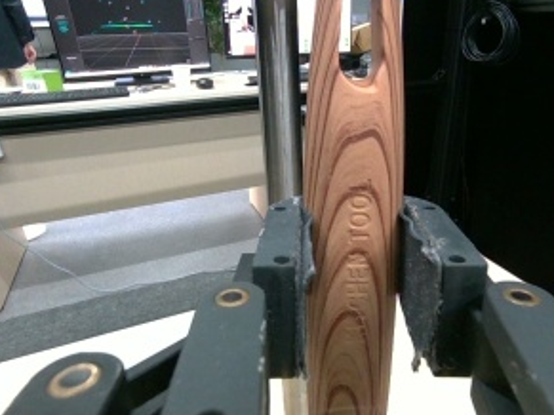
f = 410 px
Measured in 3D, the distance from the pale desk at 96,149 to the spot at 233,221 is 32 in.
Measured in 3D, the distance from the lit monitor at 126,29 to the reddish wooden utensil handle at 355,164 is 70 in.
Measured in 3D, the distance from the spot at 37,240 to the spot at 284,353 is 86 in.
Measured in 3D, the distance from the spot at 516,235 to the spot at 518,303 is 56 in.
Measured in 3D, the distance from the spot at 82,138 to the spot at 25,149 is 7 in.
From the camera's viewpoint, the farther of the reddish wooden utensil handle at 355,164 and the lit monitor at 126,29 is the lit monitor.
